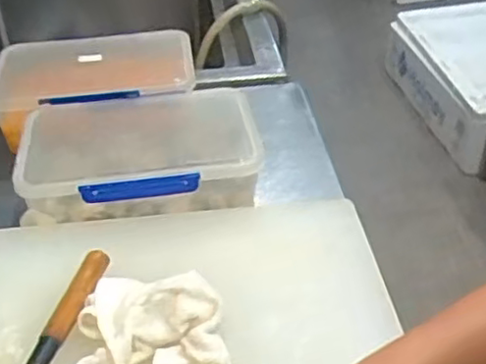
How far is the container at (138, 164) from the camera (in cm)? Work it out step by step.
Edge pixels: (12, 167), (263, 145)
Actual size ≈ 27.5 cm
Size in the image = sqrt((263 - 12)^2 + (167 - 145)^2) = 252 px
Focal length ≈ 660 px
Distance from the camera = focal length * actual size / size in the image = 660 * 27.5 / 252 = 72.0 cm
